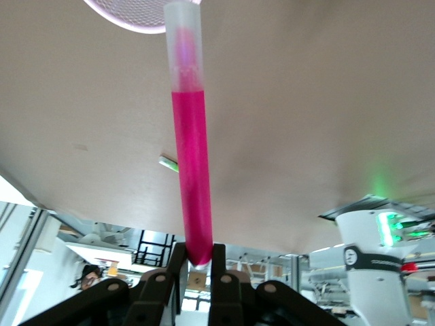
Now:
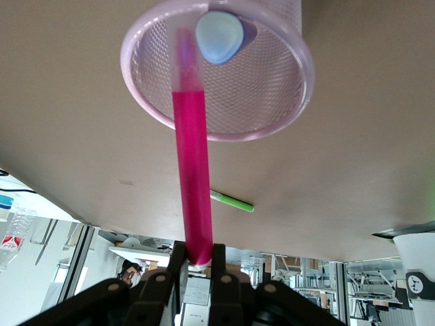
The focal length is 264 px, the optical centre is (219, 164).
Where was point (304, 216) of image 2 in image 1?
[254, 192]
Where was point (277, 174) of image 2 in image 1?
[224, 136]
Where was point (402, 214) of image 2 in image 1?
[340, 190]
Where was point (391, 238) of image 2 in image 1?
[334, 219]
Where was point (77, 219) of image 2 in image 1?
[30, 199]
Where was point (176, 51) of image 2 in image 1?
moved
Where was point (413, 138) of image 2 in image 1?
[334, 94]
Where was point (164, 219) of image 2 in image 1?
[122, 198]
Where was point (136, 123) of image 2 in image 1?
[87, 68]
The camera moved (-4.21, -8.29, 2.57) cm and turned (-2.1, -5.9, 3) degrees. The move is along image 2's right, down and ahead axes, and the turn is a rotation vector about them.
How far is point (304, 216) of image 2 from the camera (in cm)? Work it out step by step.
Match in image 1: (254, 192)
Lens distortion: small
Without the rotation = (254, 192) rotated by (2.1, 5.9, -3) degrees = (283, 180)
Shift in y = 180 − 216 = -36 px
Pixels from centre = 180 − 164 = 16 px
Depth = (focal length × move down − pixels from centre × move ahead) / shift = (264 × (-8.29) − 16 × 2.57) / (-36) = (-2188.56 − 41.12) / (-36) = -2229.68 / (-36) = 61.9 cm
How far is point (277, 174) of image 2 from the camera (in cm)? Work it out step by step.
Match in image 1: (224, 136)
Lens distortion: small
Without the rotation = (224, 136) rotated by (2.1, 5.9, -3) degrees = (250, 125)
Shift in y = 125 − 174 = -49 px
Pixels from centre = 125 − 164 = -39 px
Depth = (focal length × move down − pixels from centre × move ahead) / shift = (264 × (-8.29) − (-39) × 2.57) / (-49) = (-2188.56 − (-100.23)) / (-49) = -2088.33 / (-49) = 42.6 cm
